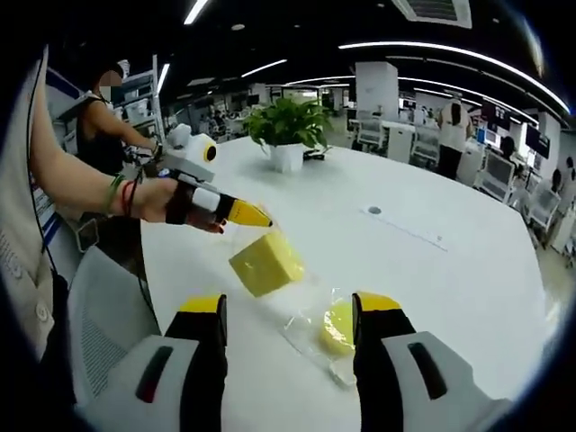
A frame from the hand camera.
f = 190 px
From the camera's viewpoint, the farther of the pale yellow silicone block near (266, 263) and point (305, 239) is point (305, 239).
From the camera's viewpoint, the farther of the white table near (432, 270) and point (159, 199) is the white table near (432, 270).
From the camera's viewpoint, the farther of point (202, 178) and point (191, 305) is point (202, 178).
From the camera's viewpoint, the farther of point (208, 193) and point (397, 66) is point (397, 66).
